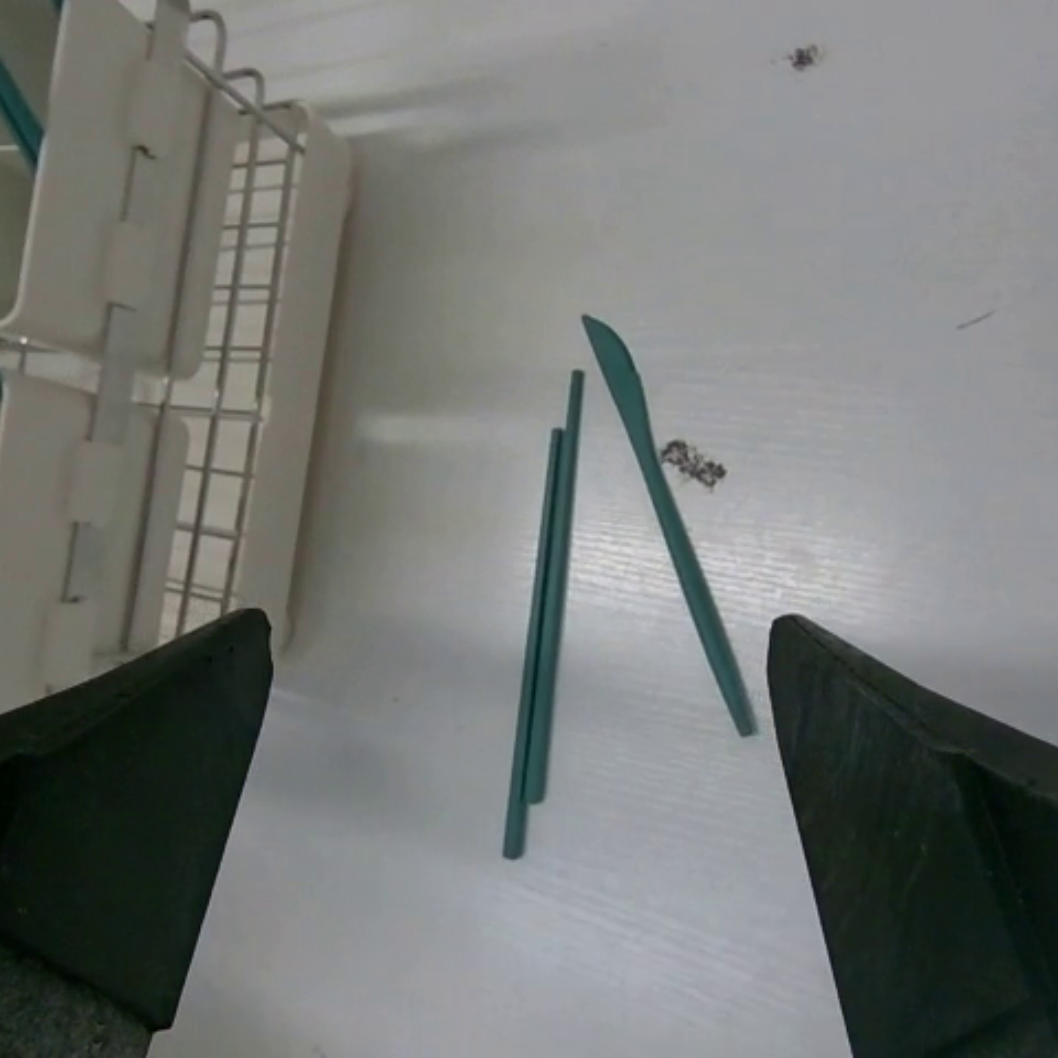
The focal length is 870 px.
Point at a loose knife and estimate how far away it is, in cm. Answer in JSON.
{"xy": [666, 530], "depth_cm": 35.2}
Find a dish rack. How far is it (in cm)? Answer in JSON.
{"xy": [252, 329], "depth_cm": 40.5}
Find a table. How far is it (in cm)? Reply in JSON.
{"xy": [973, 329], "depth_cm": 30.4}
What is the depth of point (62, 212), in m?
0.290
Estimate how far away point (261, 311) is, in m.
0.404
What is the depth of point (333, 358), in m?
0.449
